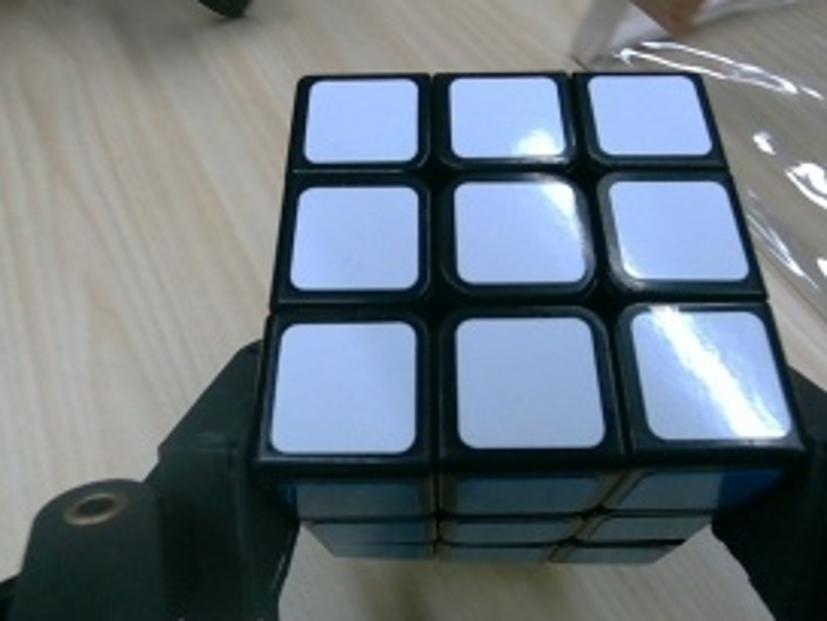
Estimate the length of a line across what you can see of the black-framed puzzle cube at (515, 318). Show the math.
True size ≈ 5.0 cm
Endpoints: (271, 318), (770, 318)
Size in the image = 770 − 271 = 499 px
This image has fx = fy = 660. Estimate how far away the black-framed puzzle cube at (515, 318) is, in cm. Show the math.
Depth = focal length × true size / size in the image = 660 × 5.0 / 499 = 6.6 cm
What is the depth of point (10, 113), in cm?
20.3
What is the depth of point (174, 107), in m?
0.206
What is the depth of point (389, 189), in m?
0.072
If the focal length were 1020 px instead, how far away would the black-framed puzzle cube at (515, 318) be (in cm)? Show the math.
Depth = focal length × true size / size in the image = 1020 × 5.0 / 499 = 10.2 cm
